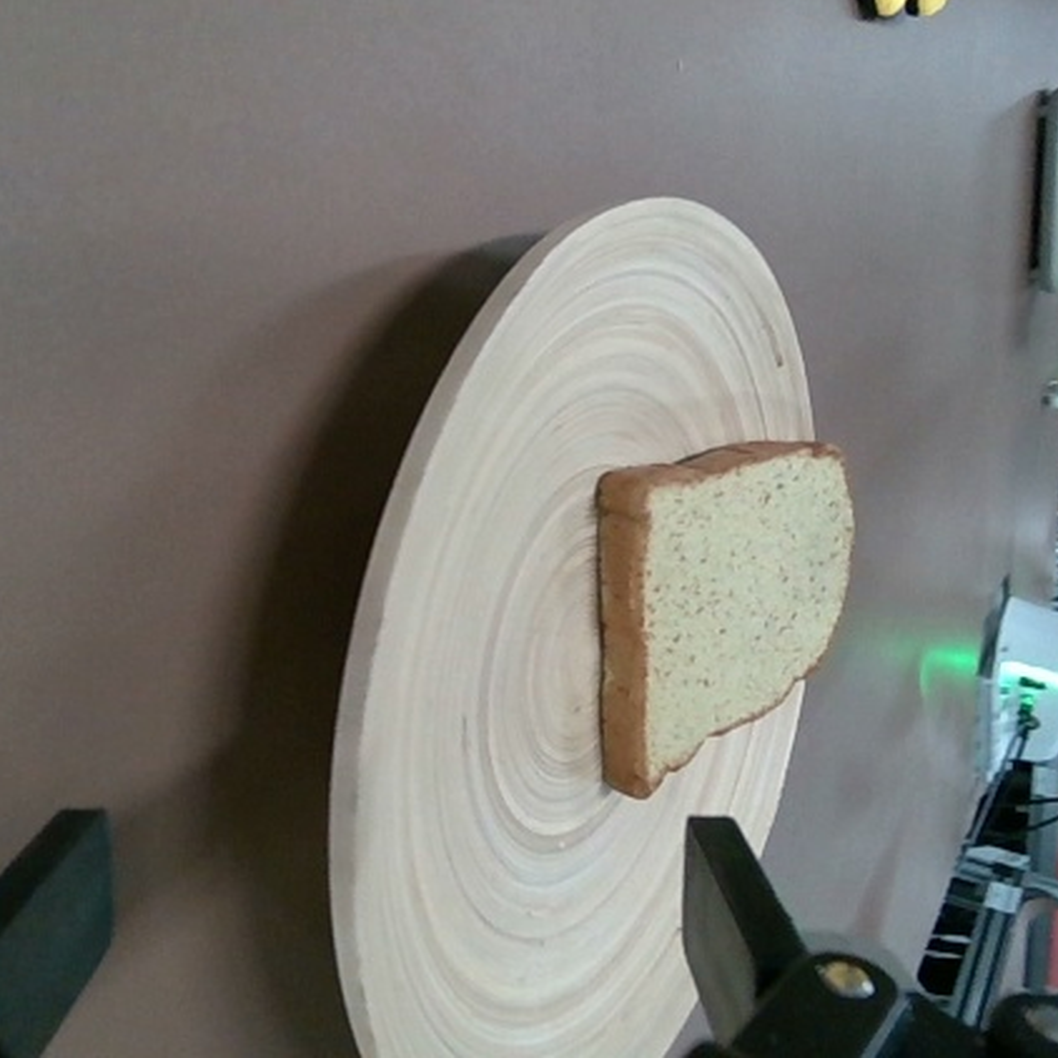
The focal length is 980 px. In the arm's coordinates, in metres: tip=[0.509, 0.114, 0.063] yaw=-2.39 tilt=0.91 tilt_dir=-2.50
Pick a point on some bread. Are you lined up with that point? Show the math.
Bread: at (723, 545)
Spot straight below the gripper: (157, 730)
Offset right in the image ≈ 0.212 m
Offset up in the image ≈ 0.001 m
Image right, in the arm's axes = (cos(yaw), sin(yaw)) = (cos(-2.39), sin(-2.39)) = (-0.731, -0.683)
Image up, in the arm's axes = (-sin(yaw), cos(yaw)) = (0.683, -0.731)
Move = offset right × image right + offset up × image up = 0.212 × (-0.731, -0.683) + 0.001 × (0.683, -0.731) = (-0.154, -0.146) m
Goal = tip + move = (0.509, 0.114) + (-0.154, -0.146) = (0.355, -0.032) m
Length of the move = √((-0.154)² + (-0.146)²) = 0.212 m
Lined up (within 0.02 m)? 0.212 ≥ 0.02, so no
